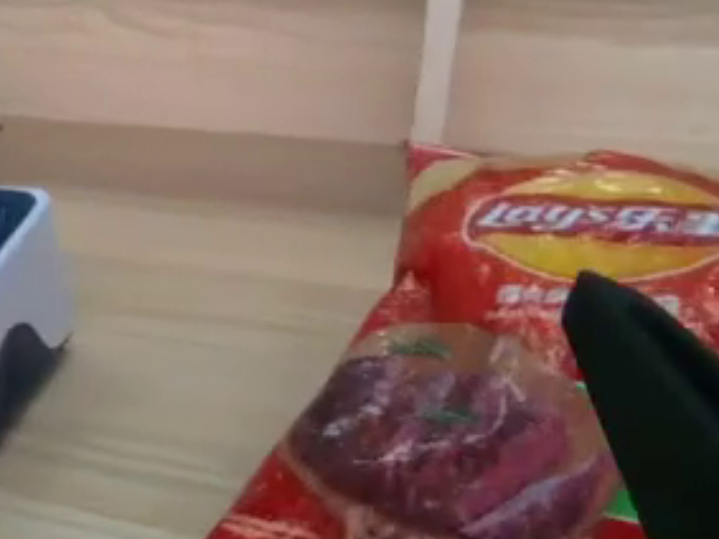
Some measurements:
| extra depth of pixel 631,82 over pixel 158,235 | 12.1 centimetres |
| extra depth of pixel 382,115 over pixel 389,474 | 37.4 centimetres |
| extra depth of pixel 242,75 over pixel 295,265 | 17.3 centimetres |
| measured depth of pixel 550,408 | 22.7 centimetres |
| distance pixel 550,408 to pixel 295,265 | 22.0 centimetres |
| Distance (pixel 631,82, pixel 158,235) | 31.4 centimetres |
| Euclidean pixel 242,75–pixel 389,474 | 43.2 centimetres |
